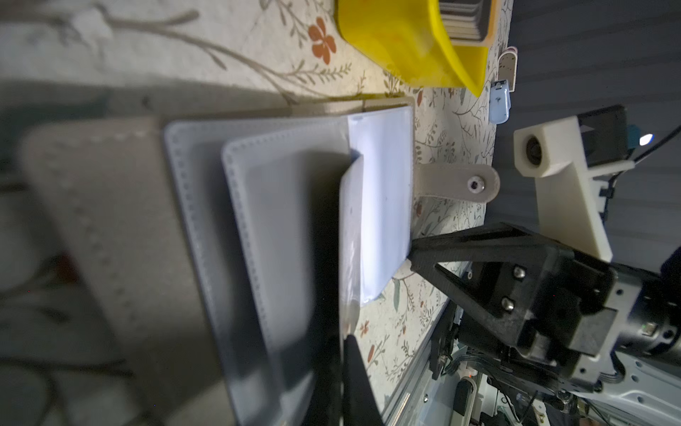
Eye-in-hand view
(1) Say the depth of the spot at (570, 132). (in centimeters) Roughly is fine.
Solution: 14 cm.
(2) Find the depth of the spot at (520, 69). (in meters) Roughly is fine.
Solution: 0.51 m.
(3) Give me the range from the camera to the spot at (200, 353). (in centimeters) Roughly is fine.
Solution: 6 cm.
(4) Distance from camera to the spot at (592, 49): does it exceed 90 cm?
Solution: No.
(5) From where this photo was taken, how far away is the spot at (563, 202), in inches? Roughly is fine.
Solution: 6 in.
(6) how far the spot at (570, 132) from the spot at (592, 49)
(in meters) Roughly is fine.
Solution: 0.50 m.
